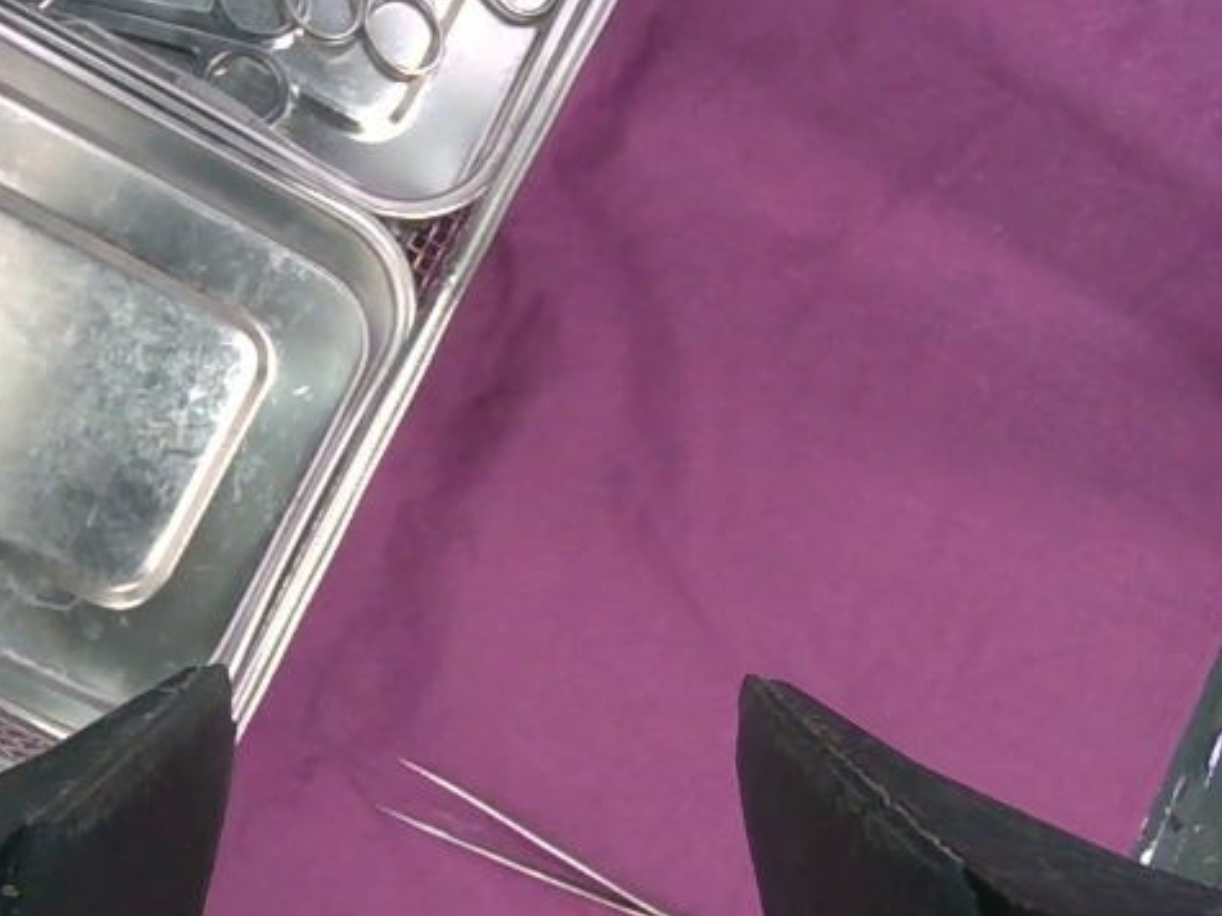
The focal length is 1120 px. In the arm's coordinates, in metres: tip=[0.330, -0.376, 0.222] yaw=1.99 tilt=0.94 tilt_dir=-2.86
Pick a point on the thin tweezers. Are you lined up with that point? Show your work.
Thin tweezers: pixel (600, 891)
Going straight down, the gripper lands at: (374, 652)
Offset right in the picture ≈ 0.074 m
Offset up in the picture ≈ -0.078 m
Picture right, in the arm's axes = (cos(yaw), sin(yaw)) = (cos(1.99), sin(1.99)) = (-0.407, 0.913)
Picture up, in the arm's axes = (-sin(yaw), cos(yaw)) = (-0.913, -0.407)
Move = offset right · picture right + offset up · picture up = 0.074 · (-0.407, 0.913) + (-0.078) · (-0.913, -0.407) = (0.041, 0.099) m
New position = tip + move = (0.330, -0.376) + (0.041, 0.099) = (0.371, -0.277) m
Length of the move = √(0.041² + 0.099²) = 0.107 m
Lined up (within 0.02 m)? 0.107 ≥ 0.02, so no
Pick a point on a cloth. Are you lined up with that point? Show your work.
Cloth: pixel (896, 346)
Going straight down, the gripper lands at: (374, 652)
Offset right in the picture ≈ 0.178 m
Offset up in the picture ≈ 0.102 m
Picture right, in the arm's axes = (cos(yaw), sin(yaw)) = (cos(1.99), sin(1.99)) = (-0.407, 0.913)
Picture up, in the arm's axes = (-sin(yaw), cos(yaw)) = (-0.913, -0.407)
Move = offset right · picture right + offset up · picture up = 0.178 · (-0.407, 0.913) + 0.102 · (-0.913, -0.407) = (-0.166, 0.121) m
New position = tip + move = (0.330, -0.376) + (-0.166, 0.121) = (0.164, -0.255) m
Length of the move = √((-0.166)² + 0.121²) = 0.205 m
Lined up (within 0.02 m)? 0.205 ≥ 0.02, so no
